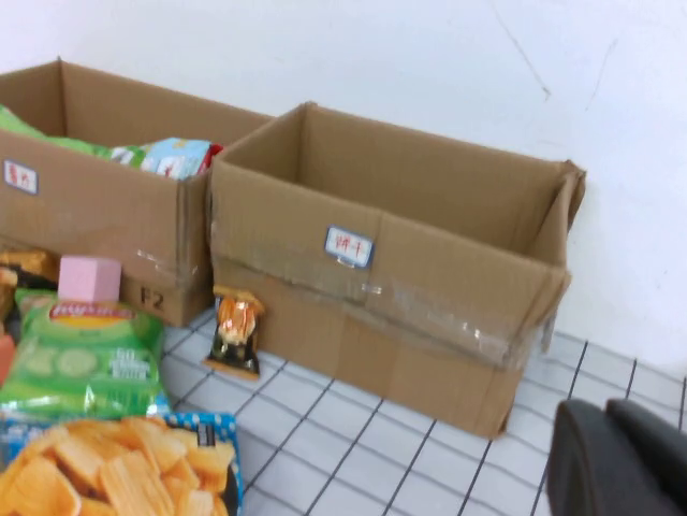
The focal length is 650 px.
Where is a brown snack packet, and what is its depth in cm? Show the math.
Position in the image: (232, 355)
Edges: (231, 373), (242, 292)
Size in the image = sqrt((242 - 231)**2 + (373 - 292)**2) = 82 px
Real size ~ 7.3 cm
Distance from the camera = focal length * real size / size in the image = 650 * 7.3 / 82 = 57.9 cm
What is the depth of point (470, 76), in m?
0.593
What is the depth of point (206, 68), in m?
0.701
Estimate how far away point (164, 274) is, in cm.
57.0
